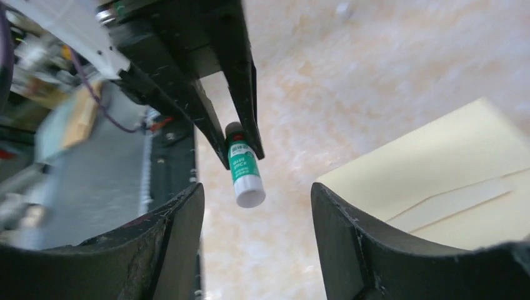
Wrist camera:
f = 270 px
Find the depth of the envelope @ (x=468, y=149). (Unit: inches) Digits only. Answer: 11.9
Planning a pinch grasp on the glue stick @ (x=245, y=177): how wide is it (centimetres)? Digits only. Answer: 1.7
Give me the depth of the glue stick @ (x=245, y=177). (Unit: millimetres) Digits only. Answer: 174
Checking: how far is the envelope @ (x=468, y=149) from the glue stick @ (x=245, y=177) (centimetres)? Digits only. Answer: 27.4
